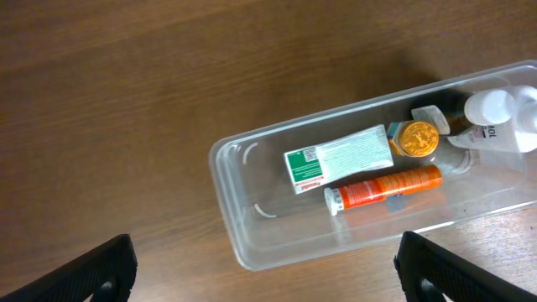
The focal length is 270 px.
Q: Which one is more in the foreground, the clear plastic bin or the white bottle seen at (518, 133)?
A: The white bottle
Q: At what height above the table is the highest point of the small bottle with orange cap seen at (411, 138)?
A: 0.058m
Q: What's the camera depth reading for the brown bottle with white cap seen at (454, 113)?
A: 0.265m
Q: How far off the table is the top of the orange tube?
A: 0.035m
